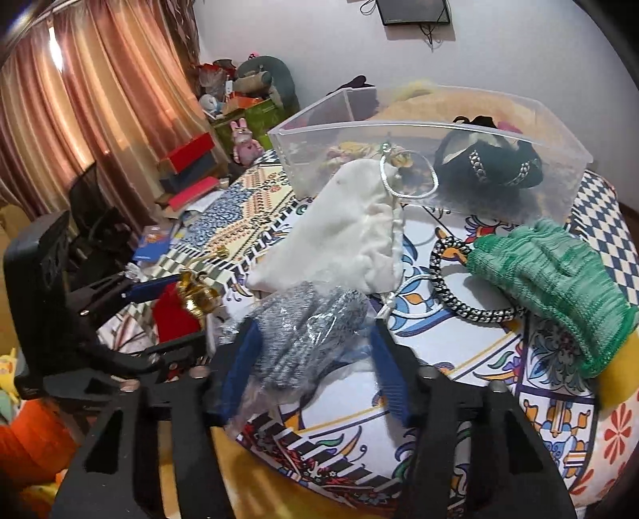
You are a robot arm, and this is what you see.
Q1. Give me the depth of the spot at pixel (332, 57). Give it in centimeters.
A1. 118.9 centimeters

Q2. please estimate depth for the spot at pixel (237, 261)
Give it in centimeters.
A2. 20.6 centimeters

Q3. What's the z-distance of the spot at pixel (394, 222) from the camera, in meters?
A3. 0.152 meters

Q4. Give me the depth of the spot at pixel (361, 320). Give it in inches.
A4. 4.5 inches

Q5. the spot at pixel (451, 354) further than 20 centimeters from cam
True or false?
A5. False

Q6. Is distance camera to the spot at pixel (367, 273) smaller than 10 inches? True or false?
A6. True

